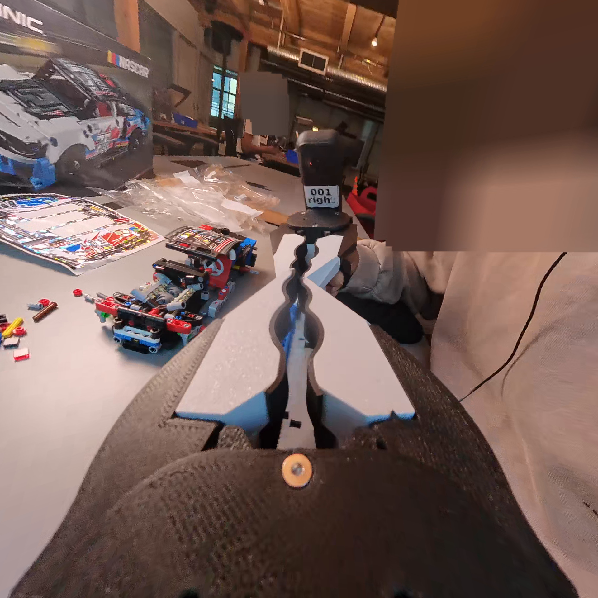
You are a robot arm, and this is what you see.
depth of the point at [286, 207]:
30.2in
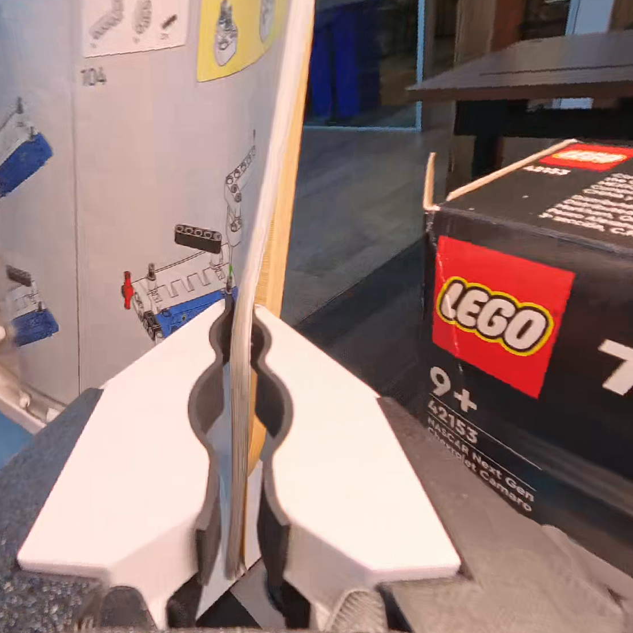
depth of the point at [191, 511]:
2.6in
